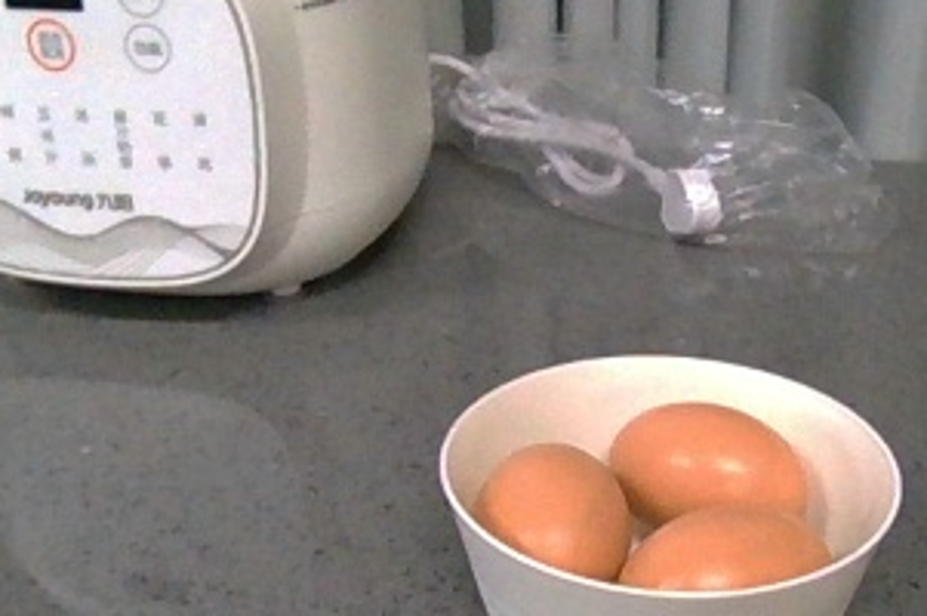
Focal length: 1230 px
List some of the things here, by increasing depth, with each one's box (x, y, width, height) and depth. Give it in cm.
brown egg: [619, 505, 213, 86]; 29.3 cm
brown egg: [474, 444, 157, 138]; 31.1 cm
brown egg: [610, 400, 200, 124]; 34.0 cm
white power cord: [431, 55, 290, 182]; 64.6 cm
clear plastic bag: [434, 40, 456, 213]; 65.1 cm

